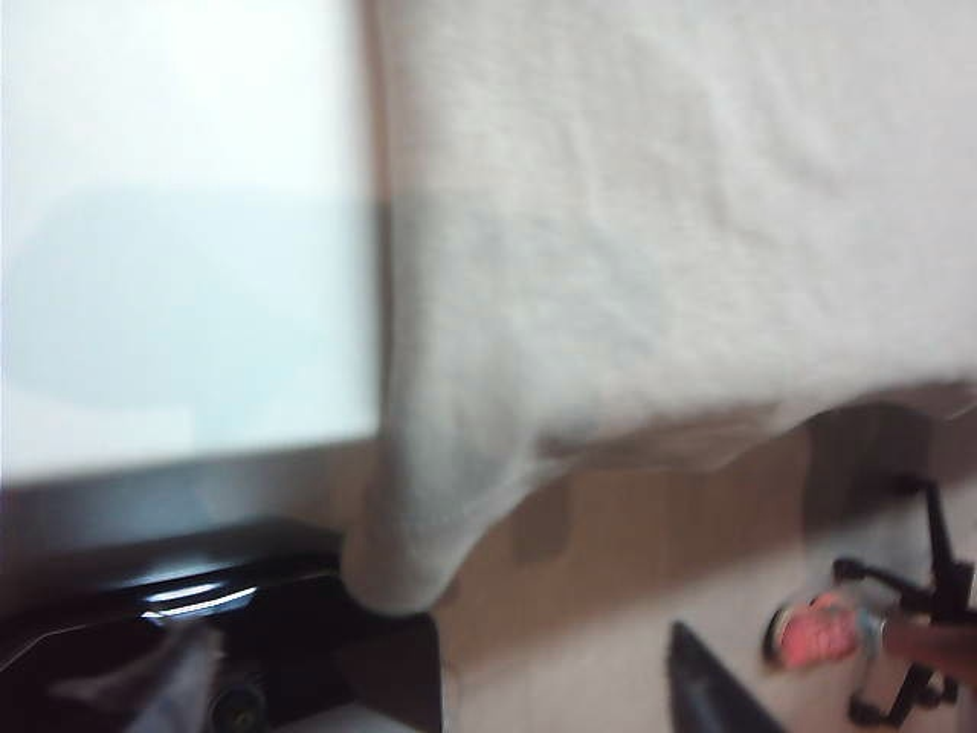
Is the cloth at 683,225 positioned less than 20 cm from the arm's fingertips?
Yes.

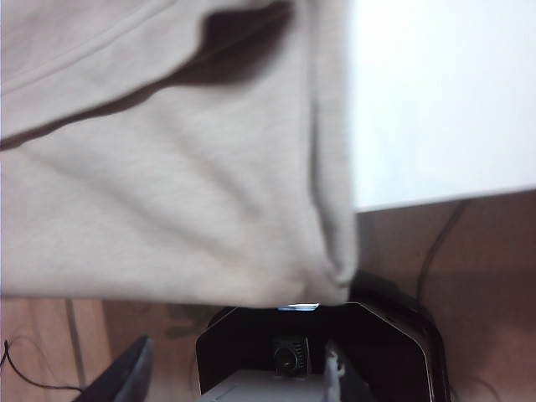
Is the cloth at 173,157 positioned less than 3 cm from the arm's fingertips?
No.

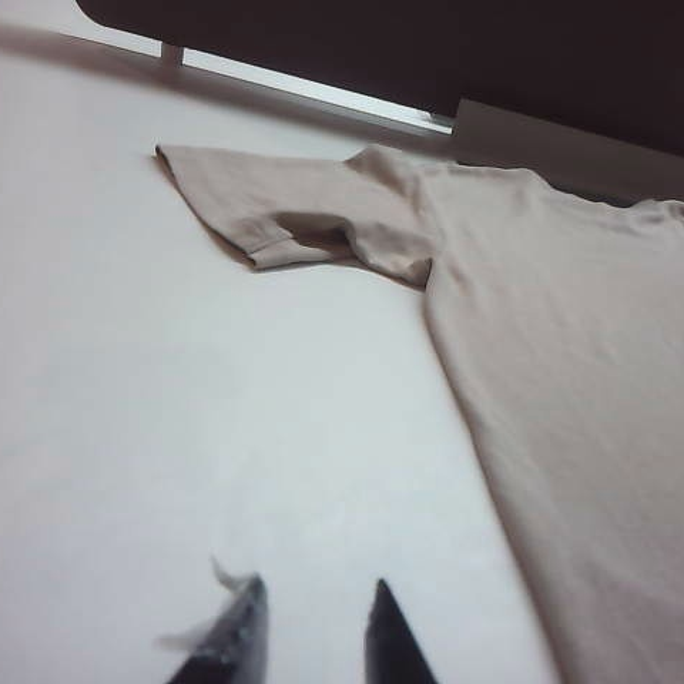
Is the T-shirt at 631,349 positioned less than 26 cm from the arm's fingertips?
No.

